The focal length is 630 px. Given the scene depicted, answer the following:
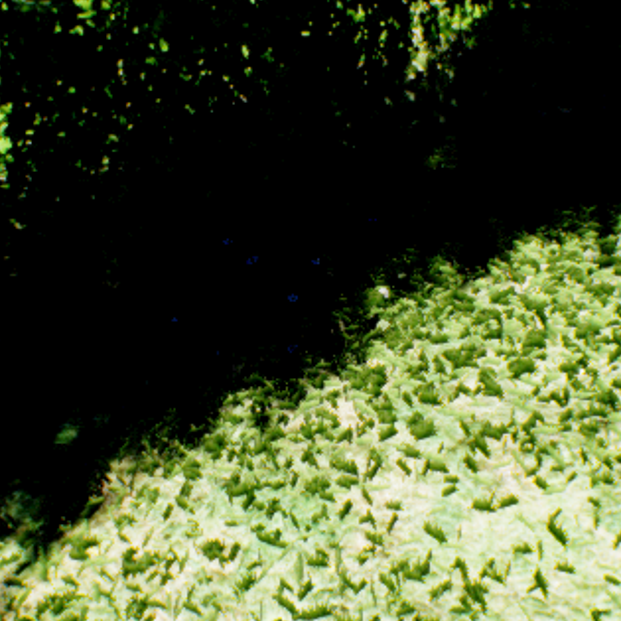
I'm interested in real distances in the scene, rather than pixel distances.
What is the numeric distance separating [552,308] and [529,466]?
110 centimetres

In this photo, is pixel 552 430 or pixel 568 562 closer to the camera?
pixel 568 562

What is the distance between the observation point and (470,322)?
364cm

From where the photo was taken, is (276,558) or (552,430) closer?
(276,558)

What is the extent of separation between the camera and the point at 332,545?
107 inches

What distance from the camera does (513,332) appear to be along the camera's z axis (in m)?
3.63

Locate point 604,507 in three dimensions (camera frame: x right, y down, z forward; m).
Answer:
(1.26, 0.85, 2.79)

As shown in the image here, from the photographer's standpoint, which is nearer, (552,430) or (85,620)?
(85,620)

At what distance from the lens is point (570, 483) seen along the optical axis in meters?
2.89

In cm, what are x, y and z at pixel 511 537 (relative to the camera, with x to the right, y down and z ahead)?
(85, 95, 272)

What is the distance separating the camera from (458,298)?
3.83m

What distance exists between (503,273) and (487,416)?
119cm

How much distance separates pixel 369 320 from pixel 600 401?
126 cm

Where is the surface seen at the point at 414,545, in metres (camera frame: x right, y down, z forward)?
(0.44, 0.99, 2.72)

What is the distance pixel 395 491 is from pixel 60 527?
1.58 m

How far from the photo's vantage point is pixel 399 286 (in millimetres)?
3973

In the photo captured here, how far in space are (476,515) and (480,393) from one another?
2.31 ft

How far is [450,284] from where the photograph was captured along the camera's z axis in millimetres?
3861

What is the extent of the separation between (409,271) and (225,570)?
2114mm

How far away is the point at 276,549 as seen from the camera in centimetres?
277

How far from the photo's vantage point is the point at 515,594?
2.54 m
